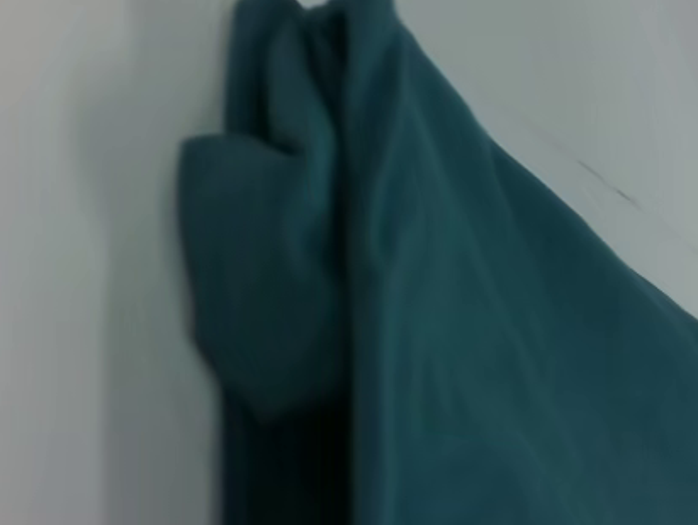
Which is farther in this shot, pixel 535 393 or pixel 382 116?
pixel 535 393

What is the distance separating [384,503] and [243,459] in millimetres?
34

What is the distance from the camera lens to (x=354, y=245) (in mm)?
241

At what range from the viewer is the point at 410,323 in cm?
24.4

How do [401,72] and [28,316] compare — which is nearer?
[28,316]

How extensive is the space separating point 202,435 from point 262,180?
6.1cm

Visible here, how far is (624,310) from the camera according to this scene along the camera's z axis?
383mm

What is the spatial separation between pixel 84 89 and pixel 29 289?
0.210 feet

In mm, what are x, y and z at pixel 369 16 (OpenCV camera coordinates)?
(5, -66, 282)

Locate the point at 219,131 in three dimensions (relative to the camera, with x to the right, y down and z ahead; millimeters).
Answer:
(-36, -36, 287)

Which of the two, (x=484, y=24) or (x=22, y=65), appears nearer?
(x=22, y=65)

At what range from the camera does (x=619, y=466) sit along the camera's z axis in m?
0.345

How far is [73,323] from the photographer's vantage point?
21.7 cm

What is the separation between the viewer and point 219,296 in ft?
0.789

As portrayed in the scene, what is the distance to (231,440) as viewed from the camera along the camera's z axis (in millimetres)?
233

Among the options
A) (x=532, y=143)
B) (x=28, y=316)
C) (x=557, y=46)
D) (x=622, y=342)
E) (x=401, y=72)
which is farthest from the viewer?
(x=557, y=46)

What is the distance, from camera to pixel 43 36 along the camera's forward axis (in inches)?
9.93

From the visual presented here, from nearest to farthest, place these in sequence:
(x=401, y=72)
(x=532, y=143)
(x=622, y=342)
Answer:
1. (x=401, y=72)
2. (x=622, y=342)
3. (x=532, y=143)

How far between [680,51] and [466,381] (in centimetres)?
50.1

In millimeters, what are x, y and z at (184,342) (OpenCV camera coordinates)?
(-38, 19, 239)

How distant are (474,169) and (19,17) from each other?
0.483 ft

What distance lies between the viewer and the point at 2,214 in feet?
0.710

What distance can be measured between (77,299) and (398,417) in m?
0.075
